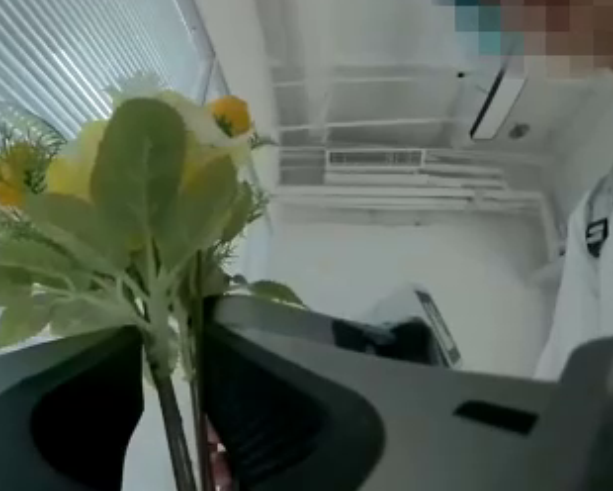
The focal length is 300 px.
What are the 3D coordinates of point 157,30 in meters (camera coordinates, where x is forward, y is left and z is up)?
(0.635, 0.375, 0.614)

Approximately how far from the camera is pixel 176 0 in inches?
29.02

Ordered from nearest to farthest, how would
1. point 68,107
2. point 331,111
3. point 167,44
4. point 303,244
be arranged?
point 68,107
point 167,44
point 331,111
point 303,244

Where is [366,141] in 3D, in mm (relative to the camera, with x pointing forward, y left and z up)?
(3220, -679, 1062)

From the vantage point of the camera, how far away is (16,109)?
25.4cm

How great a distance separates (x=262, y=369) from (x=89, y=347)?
0.046 metres

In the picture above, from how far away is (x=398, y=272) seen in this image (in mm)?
3192

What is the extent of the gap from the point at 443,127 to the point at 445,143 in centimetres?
23.1

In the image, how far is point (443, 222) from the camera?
3363 millimetres

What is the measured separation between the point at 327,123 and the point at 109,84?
2.816m

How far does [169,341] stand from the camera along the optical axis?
0.097 metres

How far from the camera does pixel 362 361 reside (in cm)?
8.0

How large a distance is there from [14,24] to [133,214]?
0.476 meters

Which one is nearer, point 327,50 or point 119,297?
point 119,297

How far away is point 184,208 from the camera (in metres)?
0.087

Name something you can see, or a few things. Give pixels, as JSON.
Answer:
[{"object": "stems", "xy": [180, 460]}]

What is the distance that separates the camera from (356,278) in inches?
126.42
